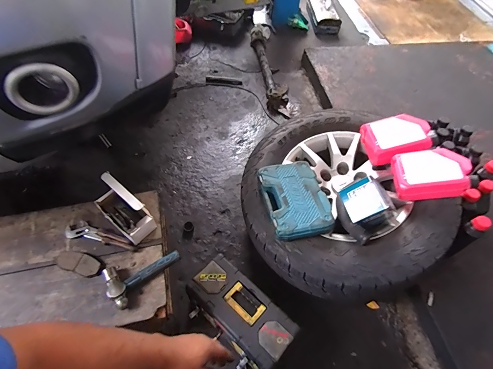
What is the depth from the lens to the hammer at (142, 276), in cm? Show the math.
Edge pixels: (116, 306), (177, 250)
True size parallel to the image plane ~ 22.9 cm
Apparent size = sqrt((177 - 116)**2 + (306 - 250)**2) = 83 px
Focal length ~ 290 px
Distance = focal length * true size / apparent size = 290 * 22.9 / 83 = 80.0 cm
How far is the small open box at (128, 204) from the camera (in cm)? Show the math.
Edge pixels: (100, 176), (154, 230)
True size parallel to the image plane ~ 22.1 cm
Apparent size = sqrt((154 - 100)**2 + (230 - 176)**2) = 76 px
Distance = focal length * true size / apparent size = 290 * 22.1 / 76 = 84.3 cm
